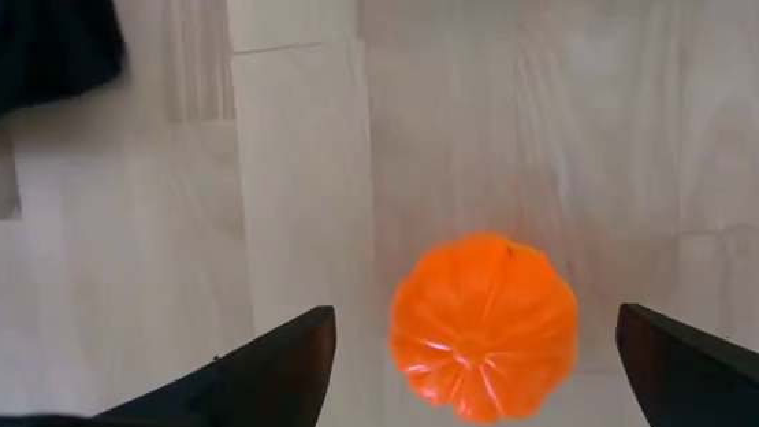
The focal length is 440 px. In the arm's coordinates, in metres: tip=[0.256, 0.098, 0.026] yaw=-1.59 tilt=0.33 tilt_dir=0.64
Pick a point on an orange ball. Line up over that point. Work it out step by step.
Orange ball: at (482, 327)
Going straight down, the gripper lands at: (475, 322)
Offset right in the picture ≈ 0.002 m
Offset up in the picture ≈ -0.001 m
Picture right, in the arm's axes = (cos(yaw), sin(yaw)) = (cos(-1.59), sin(-1.59)) = (-0.019, -1.000)
Picture up, in the arm's axes = (-sin(yaw), cos(yaw)) = (1.000, -0.019)
Move = offset right * picture right + offset up * picture up = 0.002 * (-0.019, -1.000) + (-0.001) * (1.000, -0.019) = (-0.001, -0.002) m
Goal = tip + move = (0.256, 0.098) + (-0.001, -0.002) = (0.255, 0.096) m
Length of the move = sqrt((-0.001)^2 + (-0.002)^2) = 0.002 m
Lined up before moving (within 0.02 m)? 0.002 < 0.02, so yes
